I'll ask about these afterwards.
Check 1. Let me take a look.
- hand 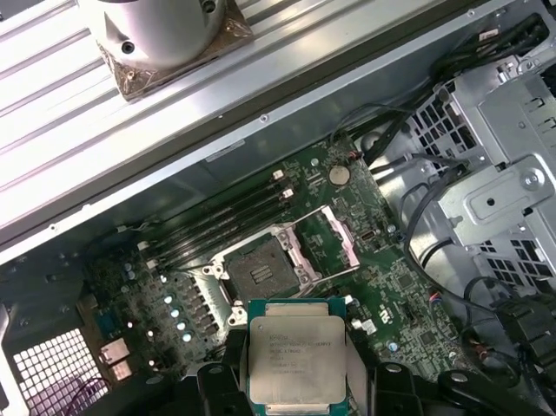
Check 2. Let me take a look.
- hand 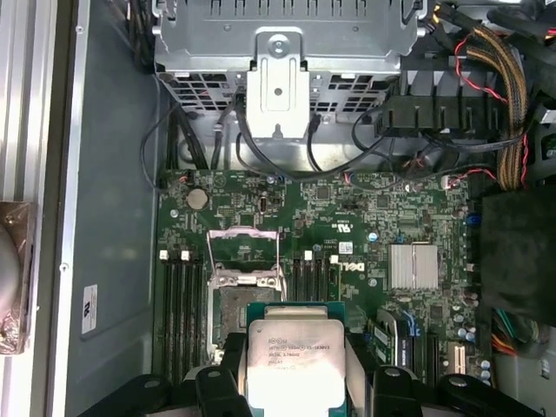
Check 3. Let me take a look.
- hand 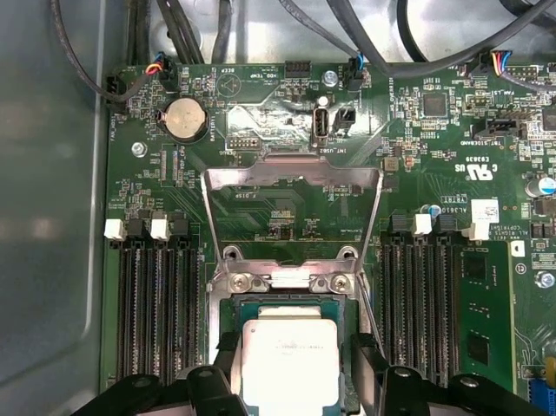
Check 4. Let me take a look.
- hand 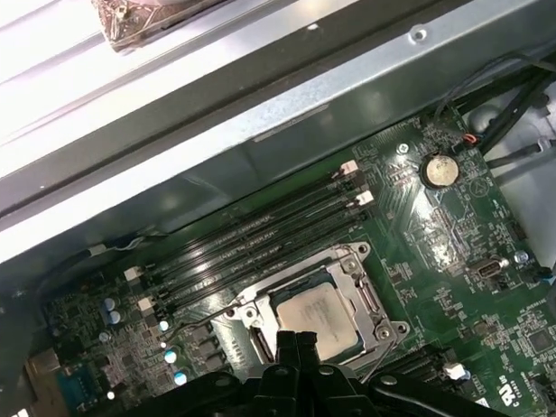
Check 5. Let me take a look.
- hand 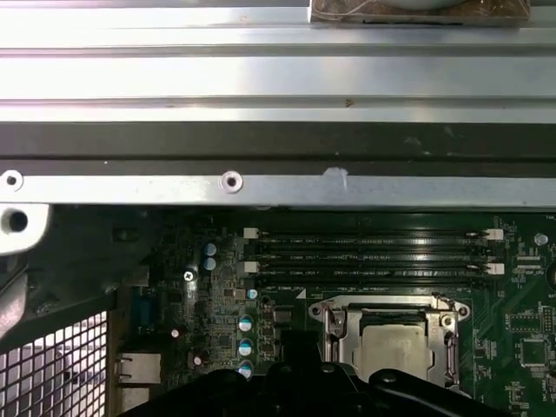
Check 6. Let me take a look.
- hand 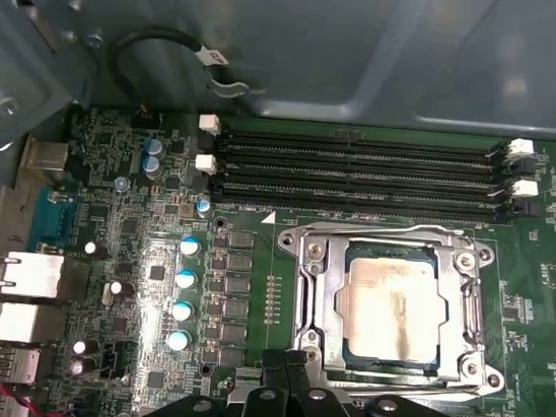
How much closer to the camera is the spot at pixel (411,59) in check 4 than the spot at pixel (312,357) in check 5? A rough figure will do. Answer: 36 mm
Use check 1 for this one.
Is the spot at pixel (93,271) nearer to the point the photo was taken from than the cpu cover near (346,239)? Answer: No
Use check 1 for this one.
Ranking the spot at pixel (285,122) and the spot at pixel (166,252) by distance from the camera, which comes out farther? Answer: The spot at pixel (166,252)
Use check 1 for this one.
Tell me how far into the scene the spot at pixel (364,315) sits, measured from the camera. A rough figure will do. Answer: About 335 mm
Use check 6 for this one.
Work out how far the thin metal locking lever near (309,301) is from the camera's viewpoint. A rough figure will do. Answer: About 179 mm
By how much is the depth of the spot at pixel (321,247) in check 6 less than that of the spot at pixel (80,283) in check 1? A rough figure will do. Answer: 111 mm
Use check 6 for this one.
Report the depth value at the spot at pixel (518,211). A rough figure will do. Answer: About 186 mm
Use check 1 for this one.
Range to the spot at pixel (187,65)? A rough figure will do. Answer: About 373 mm
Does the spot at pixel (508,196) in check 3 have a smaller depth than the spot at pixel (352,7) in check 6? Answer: No
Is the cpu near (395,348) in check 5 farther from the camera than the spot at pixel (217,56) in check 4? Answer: No
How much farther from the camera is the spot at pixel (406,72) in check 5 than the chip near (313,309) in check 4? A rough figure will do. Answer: 37 mm
